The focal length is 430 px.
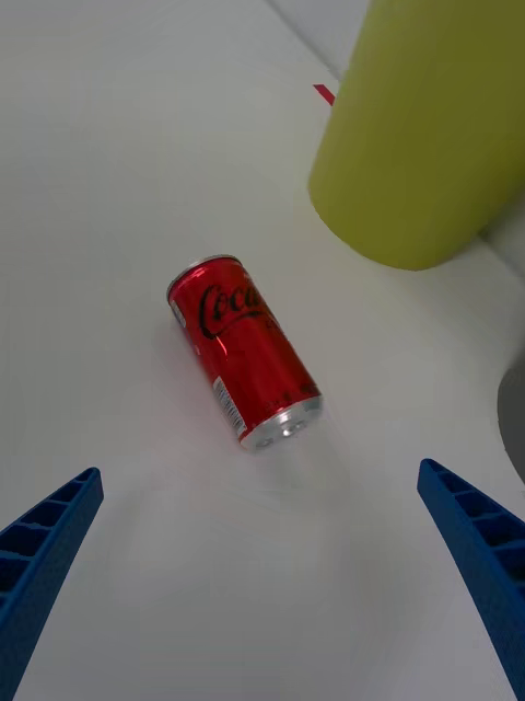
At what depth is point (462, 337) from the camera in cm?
35.8

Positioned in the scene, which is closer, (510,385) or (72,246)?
(72,246)

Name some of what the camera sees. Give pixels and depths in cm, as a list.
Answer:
- light green bin (430, 121): 26.9 cm
- small red can (243, 351): 22.5 cm

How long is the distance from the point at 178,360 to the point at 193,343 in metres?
0.03

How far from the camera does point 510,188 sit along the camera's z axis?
30.4 centimetres

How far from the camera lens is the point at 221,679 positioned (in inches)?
7.58

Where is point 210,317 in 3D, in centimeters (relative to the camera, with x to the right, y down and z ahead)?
(-2.7, -1.9, 23.4)

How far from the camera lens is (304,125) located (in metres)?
0.45

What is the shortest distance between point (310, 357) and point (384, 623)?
0.530 ft

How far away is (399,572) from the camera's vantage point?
24.2 cm

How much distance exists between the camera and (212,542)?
0.22 m

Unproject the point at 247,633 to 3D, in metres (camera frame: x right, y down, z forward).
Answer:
(-0.006, 0.136, 0.205)

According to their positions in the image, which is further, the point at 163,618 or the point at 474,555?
the point at 163,618

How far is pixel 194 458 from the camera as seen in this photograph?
9.43 inches

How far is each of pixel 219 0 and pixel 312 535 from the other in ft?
2.08

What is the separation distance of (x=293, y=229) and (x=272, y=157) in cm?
9.3

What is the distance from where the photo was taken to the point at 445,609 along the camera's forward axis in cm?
23.9

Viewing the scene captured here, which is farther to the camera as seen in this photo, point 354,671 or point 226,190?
point 226,190
